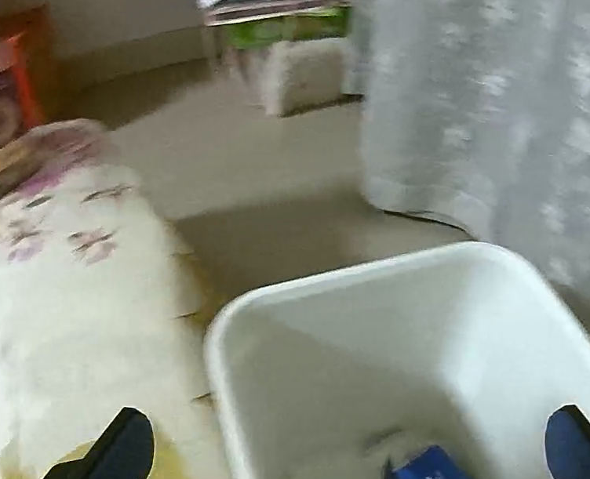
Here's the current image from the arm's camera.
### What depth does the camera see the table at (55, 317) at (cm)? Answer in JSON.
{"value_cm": 29.6}

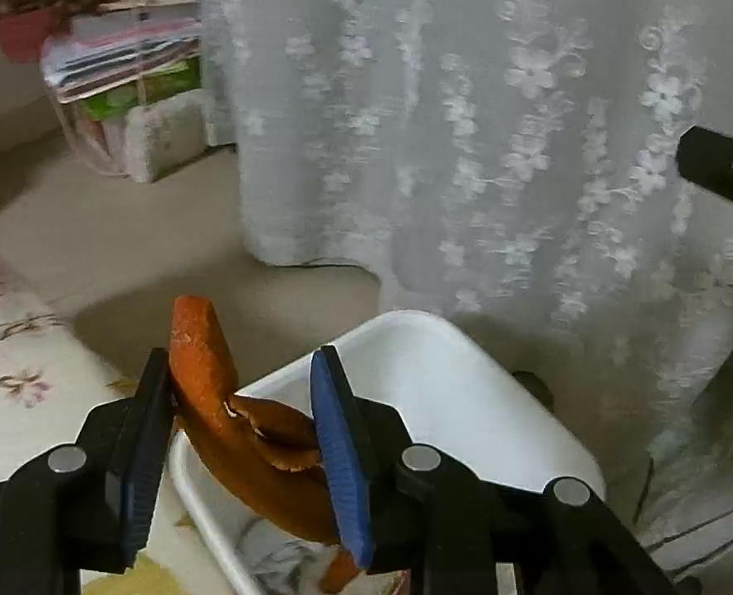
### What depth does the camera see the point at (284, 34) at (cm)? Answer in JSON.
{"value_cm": 49.6}

